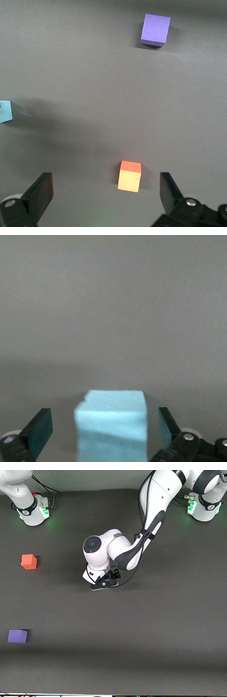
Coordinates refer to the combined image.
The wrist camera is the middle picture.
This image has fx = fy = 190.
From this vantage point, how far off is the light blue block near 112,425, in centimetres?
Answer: 15.6
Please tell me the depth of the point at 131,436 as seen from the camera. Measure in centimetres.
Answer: 15.6
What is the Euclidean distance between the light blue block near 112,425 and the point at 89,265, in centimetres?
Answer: 16.2
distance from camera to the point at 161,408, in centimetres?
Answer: 14.5
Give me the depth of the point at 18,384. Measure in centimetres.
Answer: 21.4
